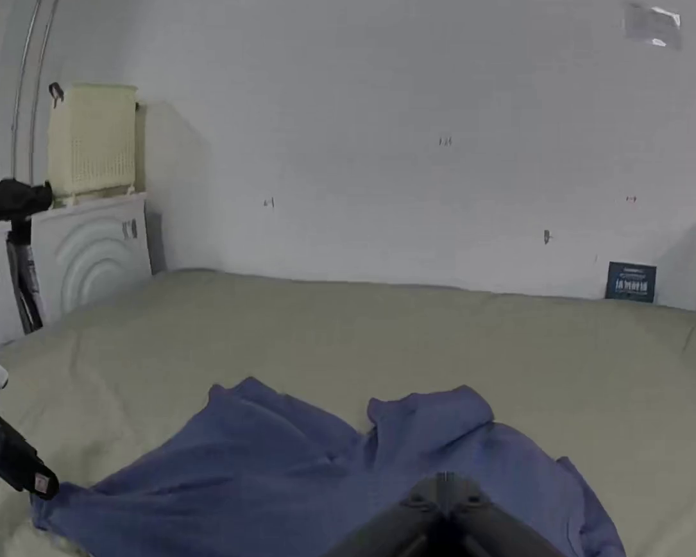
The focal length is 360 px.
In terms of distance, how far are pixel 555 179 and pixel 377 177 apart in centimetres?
56.8

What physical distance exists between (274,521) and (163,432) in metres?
0.246

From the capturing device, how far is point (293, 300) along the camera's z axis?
102.1cm

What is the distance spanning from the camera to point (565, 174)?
95.0 cm

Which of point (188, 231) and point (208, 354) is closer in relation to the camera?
point (208, 354)

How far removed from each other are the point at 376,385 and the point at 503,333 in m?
0.335

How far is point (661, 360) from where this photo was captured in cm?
51.1

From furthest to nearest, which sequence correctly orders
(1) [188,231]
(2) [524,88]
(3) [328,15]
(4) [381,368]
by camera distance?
1. (1) [188,231]
2. (3) [328,15]
3. (2) [524,88]
4. (4) [381,368]

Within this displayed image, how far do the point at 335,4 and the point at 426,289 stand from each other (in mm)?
1059

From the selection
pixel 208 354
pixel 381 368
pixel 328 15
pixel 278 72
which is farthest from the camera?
pixel 278 72

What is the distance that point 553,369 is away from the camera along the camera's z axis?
21.43 inches

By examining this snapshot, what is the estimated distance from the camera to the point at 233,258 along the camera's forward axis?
146.2 cm

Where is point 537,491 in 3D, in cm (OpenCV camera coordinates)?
(17.9, 21.4, 28.4)

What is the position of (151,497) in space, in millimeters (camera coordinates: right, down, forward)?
(-227, 216, 316)

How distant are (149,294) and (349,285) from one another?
2.237 ft

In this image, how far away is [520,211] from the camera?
102.8 cm

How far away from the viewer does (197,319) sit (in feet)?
2.907

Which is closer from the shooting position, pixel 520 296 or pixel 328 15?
pixel 520 296

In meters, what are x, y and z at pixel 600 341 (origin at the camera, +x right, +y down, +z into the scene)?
(0.533, 0.128, 0.638)

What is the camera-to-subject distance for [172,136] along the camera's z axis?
146.2 centimetres

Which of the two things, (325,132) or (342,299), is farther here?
(325,132)

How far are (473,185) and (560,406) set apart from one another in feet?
2.608

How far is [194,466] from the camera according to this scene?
37.0cm
